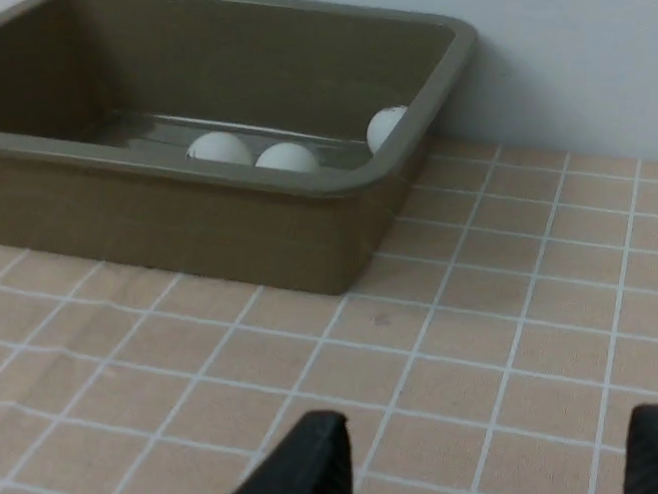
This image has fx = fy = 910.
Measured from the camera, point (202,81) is 654 mm away.
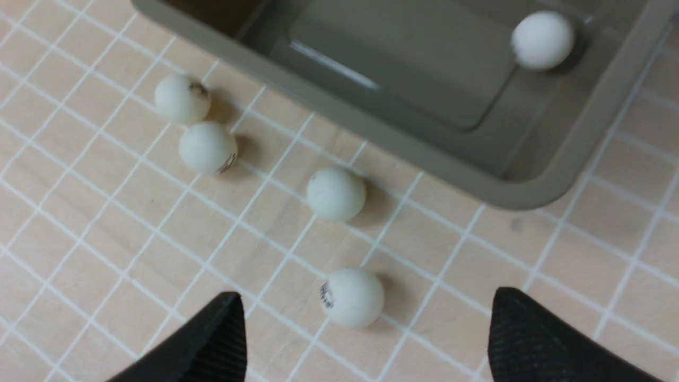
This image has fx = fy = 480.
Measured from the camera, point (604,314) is 299 mm away.
